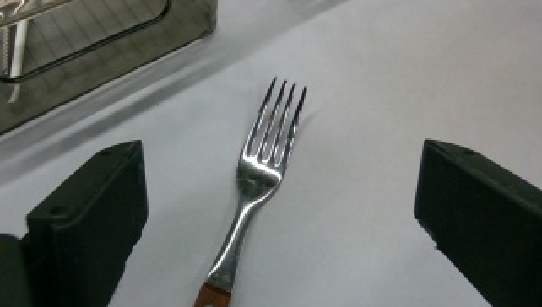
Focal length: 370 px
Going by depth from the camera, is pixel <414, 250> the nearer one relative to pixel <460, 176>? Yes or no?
No

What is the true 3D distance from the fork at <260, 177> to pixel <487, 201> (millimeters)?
~116 millimetres

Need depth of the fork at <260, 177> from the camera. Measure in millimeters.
~182 millimetres

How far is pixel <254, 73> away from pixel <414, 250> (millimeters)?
~125 millimetres

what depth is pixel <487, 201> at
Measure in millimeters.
~78 millimetres

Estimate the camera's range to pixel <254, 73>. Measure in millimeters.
~210 millimetres

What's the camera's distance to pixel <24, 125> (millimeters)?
~175 millimetres

